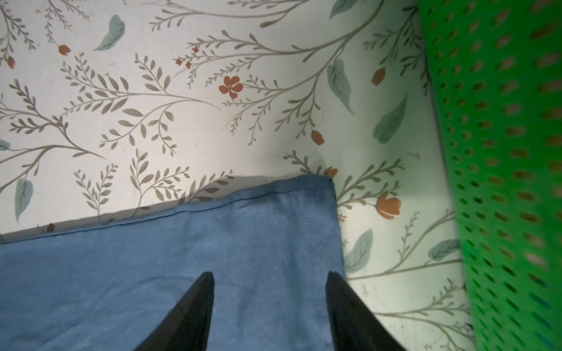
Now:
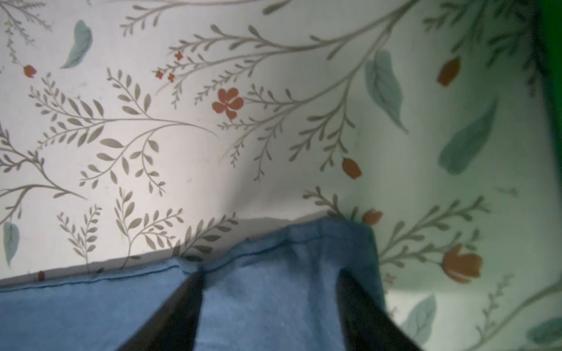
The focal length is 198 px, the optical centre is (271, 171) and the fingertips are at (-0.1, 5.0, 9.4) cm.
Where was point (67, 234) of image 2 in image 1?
[82, 189]
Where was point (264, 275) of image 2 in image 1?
[255, 215]
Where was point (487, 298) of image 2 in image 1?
[404, 229]
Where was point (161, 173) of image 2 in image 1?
[174, 137]
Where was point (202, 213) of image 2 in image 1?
[205, 169]
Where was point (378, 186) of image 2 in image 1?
[335, 150]
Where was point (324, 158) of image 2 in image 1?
[299, 130]
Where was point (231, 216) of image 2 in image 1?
[229, 172]
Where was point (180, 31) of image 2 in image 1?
[198, 32]
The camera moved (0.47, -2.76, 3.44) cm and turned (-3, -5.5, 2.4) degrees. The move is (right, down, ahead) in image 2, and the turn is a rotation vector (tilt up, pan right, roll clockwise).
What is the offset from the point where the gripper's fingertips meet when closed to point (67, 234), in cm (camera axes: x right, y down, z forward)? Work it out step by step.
Same point in image 1: (82, 189)
Lens distortion: small
Corrected for the turn = (82, 189) rotated by (3, 5.5, -2.4) degrees = (117, 184)
Disparity in x = 117 − 67 = 50 px
Pixels from centre = 117 − 271 = -154 px
Depth = (focal length × move right − pixels from centre × move ahead) ÷ disparity = (198 × 0.47 − (-154) × 3.44) ÷ 50 = (93.06 − (-529.76)) ÷ 50 = 622.82 ÷ 50 = 12.5 cm
Right of the camera ≈ -12.9 cm
Down from the camera ≈ 3.8 cm
From the fingertips = (right, down, depth) − fingertips = (-12.9, 3.8, 12.5) − (-0.1, 5.0, 9.4) = (-12.8, -1.2, 3.1) cm
Between the fingers? no
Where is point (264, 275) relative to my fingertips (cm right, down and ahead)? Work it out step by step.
Same point in image 1: (255, 215)
Lens distortion: small
Corrected for the turn = (255, 215) rotated by (3, 5.5, -2.4) degrees = (276, 204)
Disparity in y = 204 − 275 = -71 px
Pixels from centre = 204 − 171 = 33 px
Depth = (focal length × move down − pixels from centre × move ahead) ÷ disparity = (198 × (-2.76) − 33 × 3.44) ÷ (-71) = (-546.48 − 113.52) ÷ (-71) = -660 ÷ (-71) = 9.3 cm
Right of the camera ≈ -0.3 cm
Down from the camera ≈ 4.6 cm
From the fingertips = (right, down, depth) − fingertips = (-0.3, 4.6, 9.3) − (-0.1, 5.0, 9.4) = (-0.2, -0.4, -0.1) cm
Between the fingers? yes
